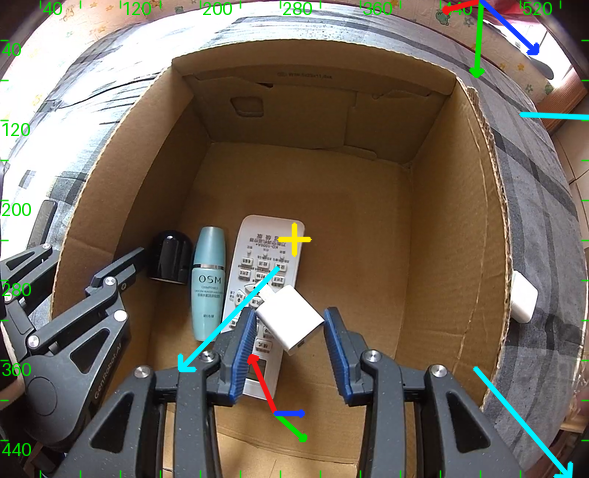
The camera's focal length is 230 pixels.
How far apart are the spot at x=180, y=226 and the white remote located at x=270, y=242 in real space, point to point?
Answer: around 4 inches
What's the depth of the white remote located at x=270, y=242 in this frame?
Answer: around 6 inches
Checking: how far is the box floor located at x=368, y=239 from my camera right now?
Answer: around 7 inches
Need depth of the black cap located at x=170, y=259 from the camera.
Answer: around 6 inches
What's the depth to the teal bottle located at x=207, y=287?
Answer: around 6 inches
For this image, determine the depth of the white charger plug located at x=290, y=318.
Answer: around 5 inches
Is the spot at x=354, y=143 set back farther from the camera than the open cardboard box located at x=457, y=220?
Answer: yes
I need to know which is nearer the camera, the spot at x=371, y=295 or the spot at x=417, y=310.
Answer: the spot at x=417, y=310
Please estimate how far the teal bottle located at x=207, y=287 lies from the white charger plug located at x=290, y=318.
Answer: around 3 inches
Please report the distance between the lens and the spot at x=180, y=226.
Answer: around 7 inches
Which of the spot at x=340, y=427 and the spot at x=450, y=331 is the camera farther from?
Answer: the spot at x=340, y=427
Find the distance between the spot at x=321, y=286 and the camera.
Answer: around 7 inches
